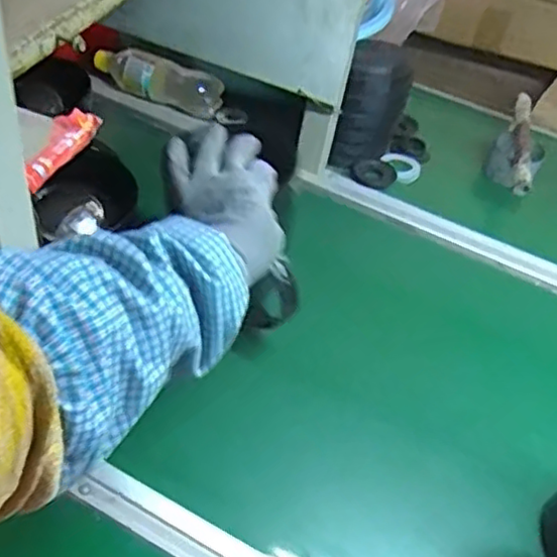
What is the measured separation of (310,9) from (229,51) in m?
0.14

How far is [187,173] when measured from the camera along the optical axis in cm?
57.7

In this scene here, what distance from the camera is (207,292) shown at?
0.45m

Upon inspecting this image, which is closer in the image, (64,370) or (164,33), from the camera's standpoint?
(64,370)

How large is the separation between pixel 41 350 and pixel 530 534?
0.51m

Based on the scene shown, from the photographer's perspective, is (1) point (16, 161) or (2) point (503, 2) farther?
(2) point (503, 2)

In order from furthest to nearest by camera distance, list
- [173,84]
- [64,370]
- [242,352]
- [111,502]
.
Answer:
[173,84] > [242,352] > [111,502] > [64,370]

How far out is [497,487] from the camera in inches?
26.31

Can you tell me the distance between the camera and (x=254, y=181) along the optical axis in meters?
0.56

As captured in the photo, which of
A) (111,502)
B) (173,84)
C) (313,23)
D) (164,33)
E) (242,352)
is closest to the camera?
(111,502)

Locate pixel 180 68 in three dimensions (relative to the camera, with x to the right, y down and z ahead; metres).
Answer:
(-0.154, -0.326, 1.051)

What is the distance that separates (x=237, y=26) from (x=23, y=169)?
1.964ft

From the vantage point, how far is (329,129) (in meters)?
0.94

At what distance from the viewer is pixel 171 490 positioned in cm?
61.9

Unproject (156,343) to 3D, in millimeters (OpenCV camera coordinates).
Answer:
(-74, 39, 399)

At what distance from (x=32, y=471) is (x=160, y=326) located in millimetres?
120

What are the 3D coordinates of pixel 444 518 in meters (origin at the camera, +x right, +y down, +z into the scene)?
(0.154, 0.223, 0.624)

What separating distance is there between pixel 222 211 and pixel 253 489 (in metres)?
0.27

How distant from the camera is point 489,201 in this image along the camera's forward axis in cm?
105.3

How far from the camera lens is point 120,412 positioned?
1.267 ft

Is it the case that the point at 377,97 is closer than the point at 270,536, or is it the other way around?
the point at 270,536

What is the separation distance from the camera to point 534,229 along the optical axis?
41.91 inches

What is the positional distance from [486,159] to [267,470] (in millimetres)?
638
